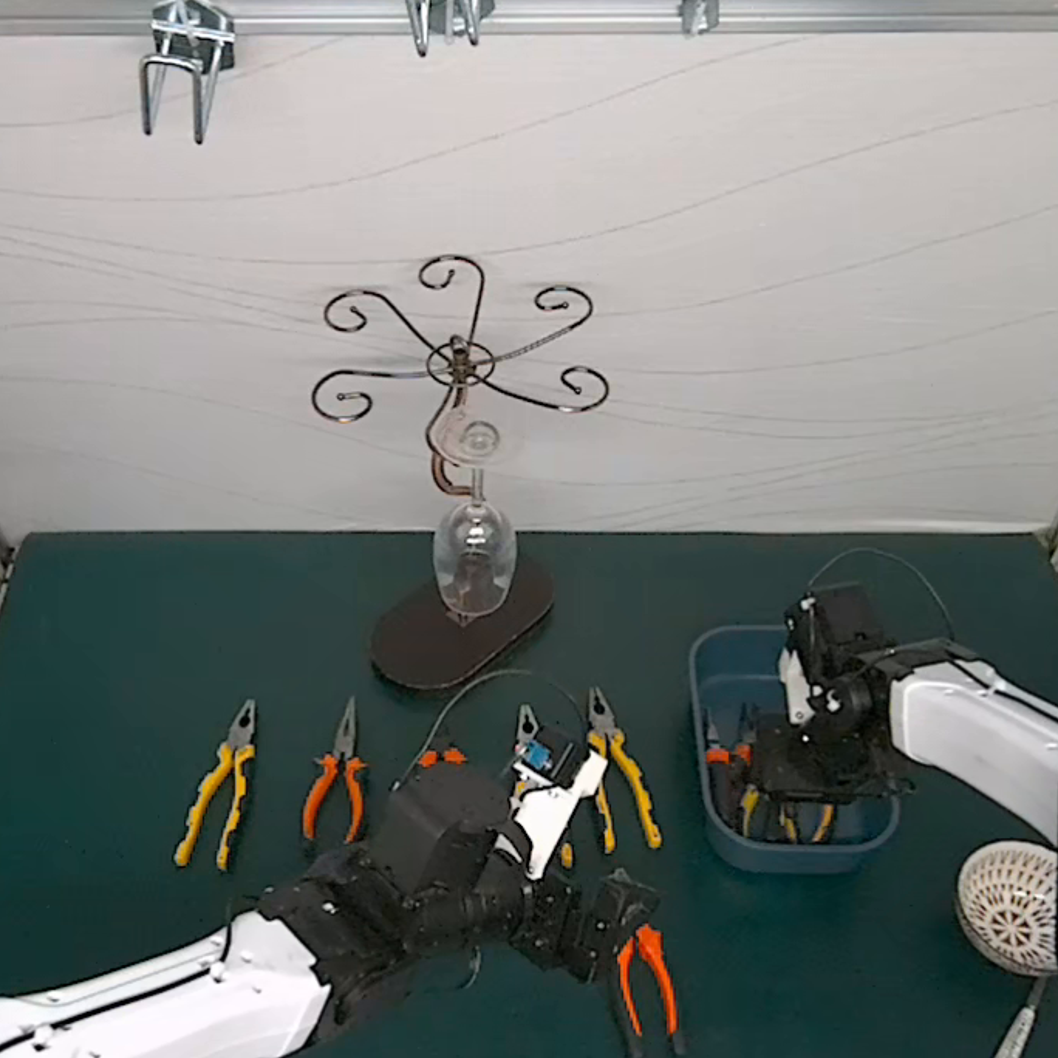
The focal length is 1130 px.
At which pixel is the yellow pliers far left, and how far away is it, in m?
(235, 757), 1.043 m
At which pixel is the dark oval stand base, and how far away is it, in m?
(423, 648), 1.120 m
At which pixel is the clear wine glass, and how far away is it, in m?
(472, 557), 0.977 m
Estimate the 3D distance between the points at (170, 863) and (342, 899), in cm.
36.9
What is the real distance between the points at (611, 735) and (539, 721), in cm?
7.0
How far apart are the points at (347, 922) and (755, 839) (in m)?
0.462
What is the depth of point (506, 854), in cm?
75.4
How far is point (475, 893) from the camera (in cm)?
69.4
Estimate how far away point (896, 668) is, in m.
0.730
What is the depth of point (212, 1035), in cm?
53.5
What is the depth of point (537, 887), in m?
0.728
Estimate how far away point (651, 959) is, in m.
0.921
